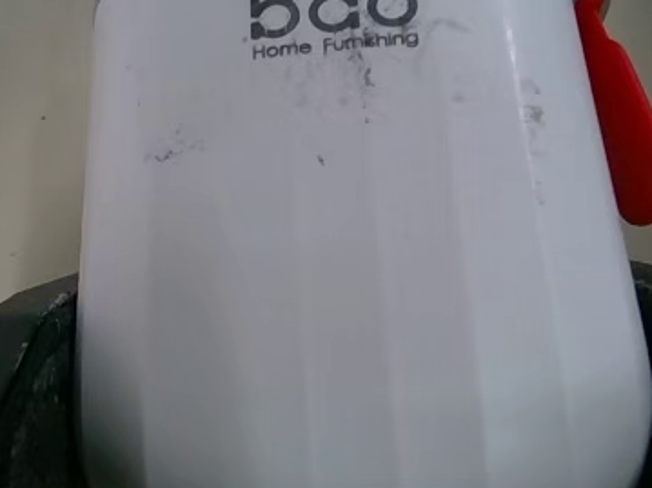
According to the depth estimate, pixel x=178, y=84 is 82 millimetres from the camera.
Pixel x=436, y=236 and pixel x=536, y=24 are 31 millimetres apart.
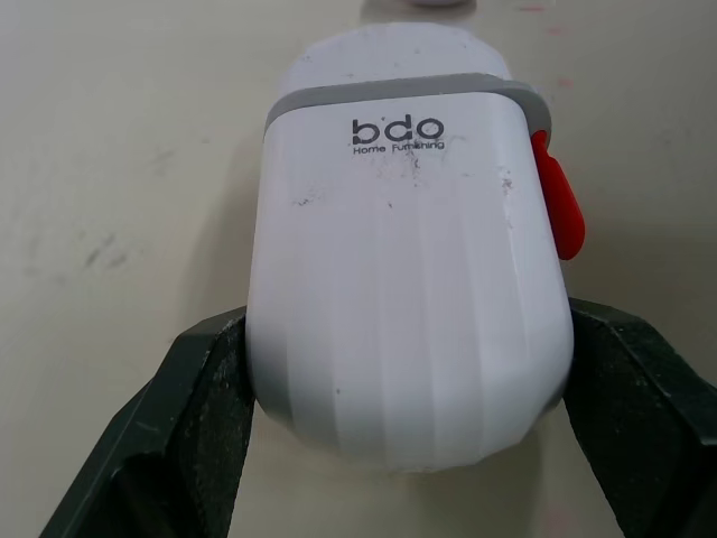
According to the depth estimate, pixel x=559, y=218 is 101 millimetres from the camera.
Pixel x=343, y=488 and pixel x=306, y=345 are 34 millimetres apart.
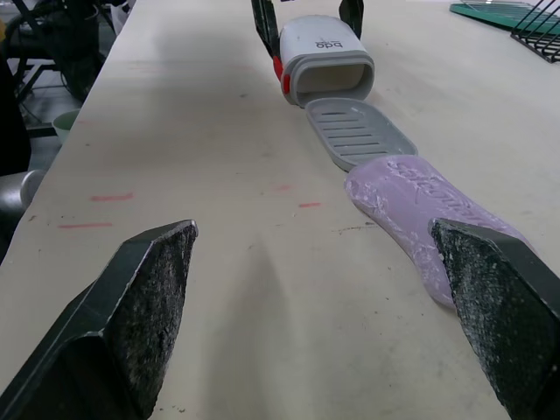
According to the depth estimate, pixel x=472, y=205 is 152 millimetres from the camera.
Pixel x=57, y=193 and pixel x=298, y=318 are 126 millimetres apart.
